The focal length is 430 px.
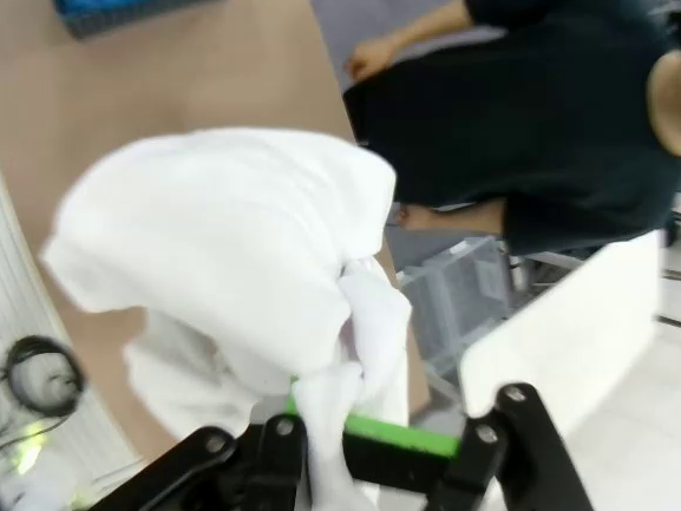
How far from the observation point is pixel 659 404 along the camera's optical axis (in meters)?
1.632

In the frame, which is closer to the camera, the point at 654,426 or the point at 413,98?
the point at 413,98

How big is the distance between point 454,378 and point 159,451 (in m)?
1.784

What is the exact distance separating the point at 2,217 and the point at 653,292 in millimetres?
2089

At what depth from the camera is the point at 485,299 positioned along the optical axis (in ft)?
6.913

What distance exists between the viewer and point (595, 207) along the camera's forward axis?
58.1cm

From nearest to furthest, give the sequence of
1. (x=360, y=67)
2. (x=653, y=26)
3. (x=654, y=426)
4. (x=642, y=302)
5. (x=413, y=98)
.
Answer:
(x=653, y=26) < (x=413, y=98) < (x=360, y=67) < (x=642, y=302) < (x=654, y=426)

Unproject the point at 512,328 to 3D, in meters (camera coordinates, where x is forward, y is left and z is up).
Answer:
(1.029, -0.443, -0.187)

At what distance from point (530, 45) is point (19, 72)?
0.795 meters

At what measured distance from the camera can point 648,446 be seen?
144.5 centimetres

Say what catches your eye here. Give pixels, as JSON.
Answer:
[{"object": "cloth", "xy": [233, 276]}]

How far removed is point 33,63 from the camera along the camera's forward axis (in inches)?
19.62

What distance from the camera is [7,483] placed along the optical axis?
1.908 feet

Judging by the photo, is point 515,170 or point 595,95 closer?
point 595,95

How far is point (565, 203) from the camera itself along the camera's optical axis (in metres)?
0.627

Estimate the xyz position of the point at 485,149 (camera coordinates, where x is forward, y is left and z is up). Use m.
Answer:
(0.675, -0.243, 0.178)

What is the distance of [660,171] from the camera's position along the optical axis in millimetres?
479

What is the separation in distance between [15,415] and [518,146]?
42.52 inches
